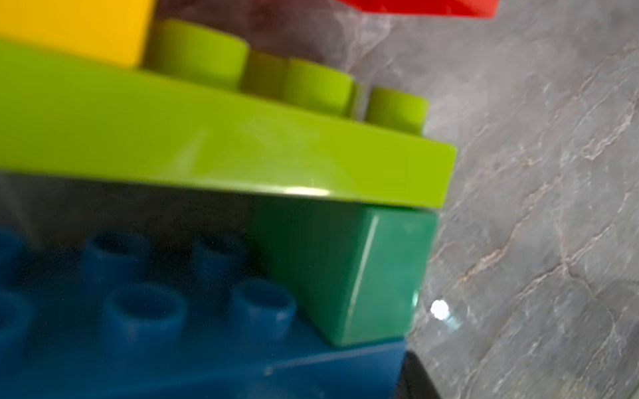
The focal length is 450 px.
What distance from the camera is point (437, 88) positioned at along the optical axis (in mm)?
107

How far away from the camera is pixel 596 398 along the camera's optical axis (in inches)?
9.53

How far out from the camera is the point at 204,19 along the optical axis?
7.0cm

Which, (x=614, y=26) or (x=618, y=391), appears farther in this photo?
(x=618, y=391)

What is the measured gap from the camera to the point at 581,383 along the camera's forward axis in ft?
0.732

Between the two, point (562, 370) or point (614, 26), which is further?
point (562, 370)

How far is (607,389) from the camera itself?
250 mm

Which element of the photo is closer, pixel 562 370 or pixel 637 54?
pixel 637 54

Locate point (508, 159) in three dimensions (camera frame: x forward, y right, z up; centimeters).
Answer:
(13.3, 5.7, 1.2)

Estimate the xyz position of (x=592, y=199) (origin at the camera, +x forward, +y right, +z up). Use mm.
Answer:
(176, 108, 1)

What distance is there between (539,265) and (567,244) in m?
0.019

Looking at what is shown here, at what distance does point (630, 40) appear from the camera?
158 millimetres

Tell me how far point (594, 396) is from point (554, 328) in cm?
8.1

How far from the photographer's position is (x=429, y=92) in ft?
0.346

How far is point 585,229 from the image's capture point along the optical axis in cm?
17.9

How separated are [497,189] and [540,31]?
46 mm
